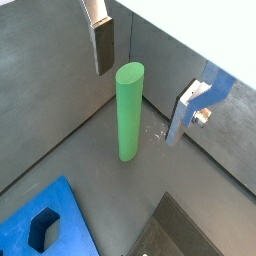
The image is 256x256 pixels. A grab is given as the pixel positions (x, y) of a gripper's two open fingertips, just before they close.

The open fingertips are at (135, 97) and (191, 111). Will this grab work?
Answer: No

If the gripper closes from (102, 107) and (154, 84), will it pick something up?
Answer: Yes

